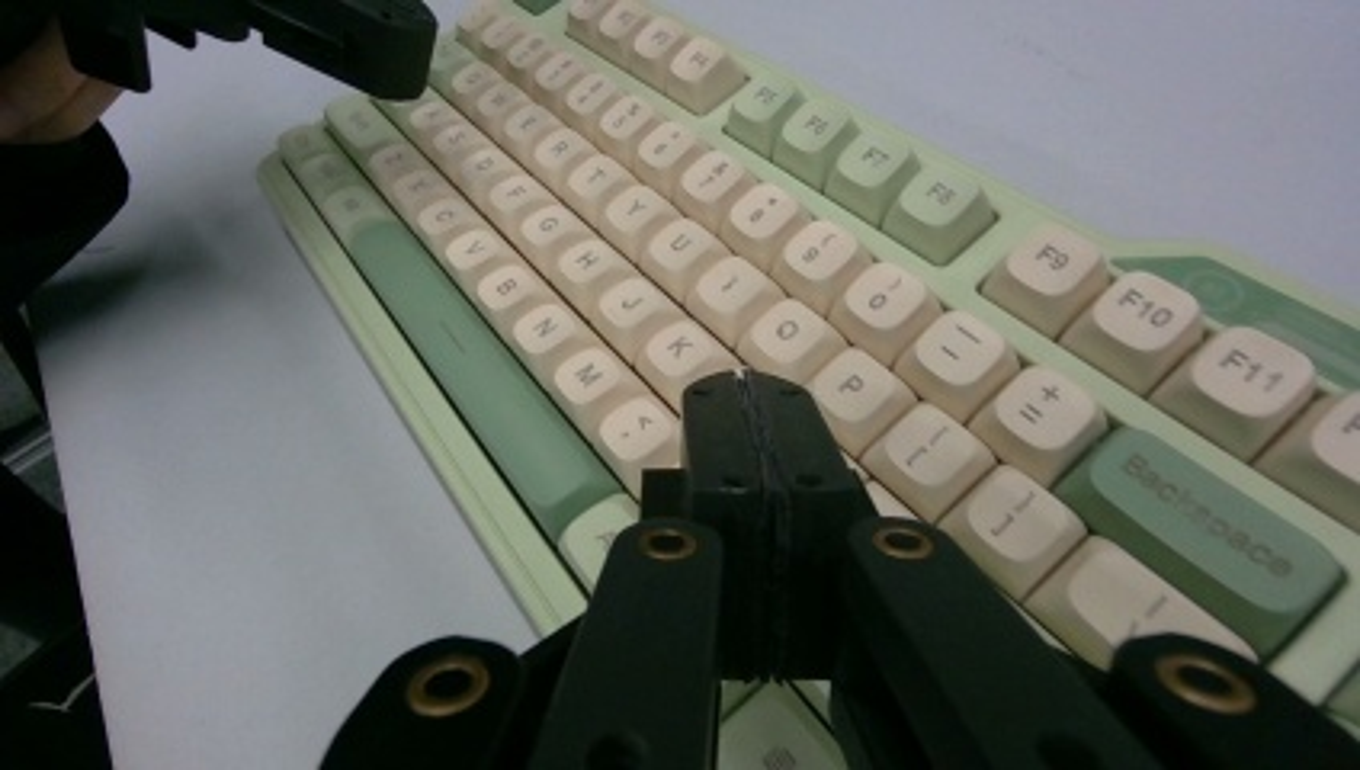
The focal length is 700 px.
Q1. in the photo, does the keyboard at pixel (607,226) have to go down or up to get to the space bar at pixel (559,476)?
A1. down

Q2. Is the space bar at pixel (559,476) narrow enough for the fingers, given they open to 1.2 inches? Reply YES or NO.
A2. YES

